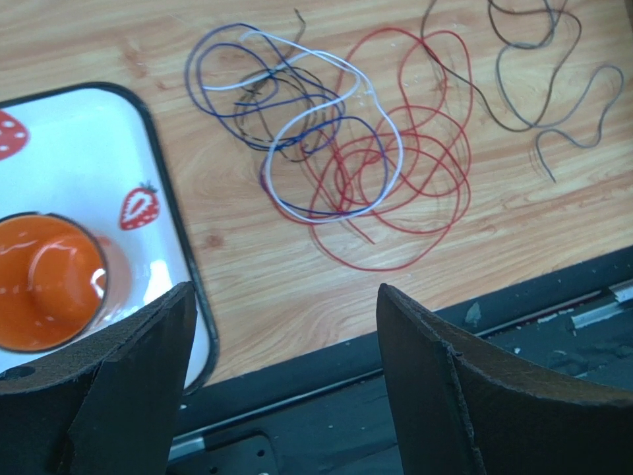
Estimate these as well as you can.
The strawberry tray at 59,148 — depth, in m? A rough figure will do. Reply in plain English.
The distance from the camera to the strawberry tray at 59,148 is 0.34 metres.
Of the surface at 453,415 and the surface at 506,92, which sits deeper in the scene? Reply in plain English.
For the surface at 453,415 versus the surface at 506,92, the deeper object is the surface at 506,92.
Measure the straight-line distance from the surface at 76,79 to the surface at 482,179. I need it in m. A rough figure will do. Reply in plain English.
The real-world distance between the surface at 76,79 and the surface at 482,179 is approximately 0.38 metres.
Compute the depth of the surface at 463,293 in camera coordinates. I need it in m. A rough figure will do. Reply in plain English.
The distance from the camera to the surface at 463,293 is 0.41 metres.
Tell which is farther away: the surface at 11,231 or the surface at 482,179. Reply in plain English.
Of the surface at 11,231 and the surface at 482,179, the one sitting further away is the surface at 482,179.
